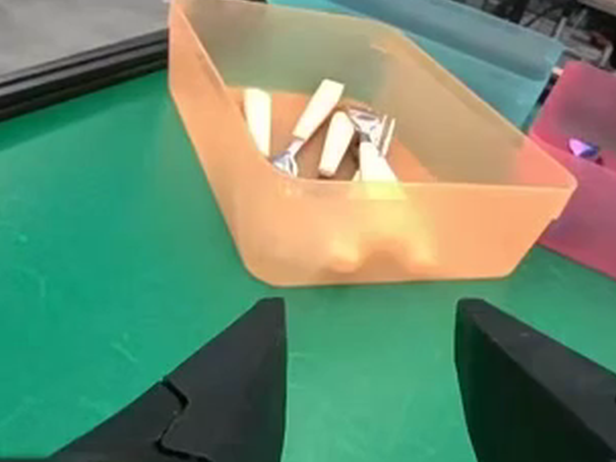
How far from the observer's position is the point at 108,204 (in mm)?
347

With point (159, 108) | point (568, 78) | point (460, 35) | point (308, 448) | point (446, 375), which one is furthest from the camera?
point (460, 35)

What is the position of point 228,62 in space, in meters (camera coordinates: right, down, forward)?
(-0.059, -0.127, 0.491)

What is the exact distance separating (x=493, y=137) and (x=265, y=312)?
0.35 meters

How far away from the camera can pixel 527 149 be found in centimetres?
39.2

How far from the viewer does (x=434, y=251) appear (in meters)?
0.34

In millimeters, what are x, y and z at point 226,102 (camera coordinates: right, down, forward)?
(-41, -65, 333)

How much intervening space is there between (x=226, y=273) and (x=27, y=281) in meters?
0.09

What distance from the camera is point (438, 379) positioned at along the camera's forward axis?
0.30 metres

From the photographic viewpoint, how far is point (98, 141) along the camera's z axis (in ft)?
1.30

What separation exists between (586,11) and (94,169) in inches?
74.57

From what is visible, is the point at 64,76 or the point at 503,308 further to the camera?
the point at 64,76

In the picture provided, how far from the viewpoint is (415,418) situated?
27.9cm

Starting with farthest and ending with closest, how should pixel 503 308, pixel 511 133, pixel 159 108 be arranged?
pixel 159 108, pixel 511 133, pixel 503 308

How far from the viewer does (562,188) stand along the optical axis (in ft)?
1.13

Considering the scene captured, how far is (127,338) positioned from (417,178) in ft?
0.83

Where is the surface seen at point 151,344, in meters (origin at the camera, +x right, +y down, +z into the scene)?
(-0.065, 0.047, 0.275)

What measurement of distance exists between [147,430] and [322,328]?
0.816 ft

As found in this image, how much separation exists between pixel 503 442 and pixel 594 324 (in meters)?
0.32

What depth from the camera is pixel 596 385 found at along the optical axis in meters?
0.07

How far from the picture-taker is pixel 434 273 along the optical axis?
0.36m

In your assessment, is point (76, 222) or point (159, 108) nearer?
point (76, 222)
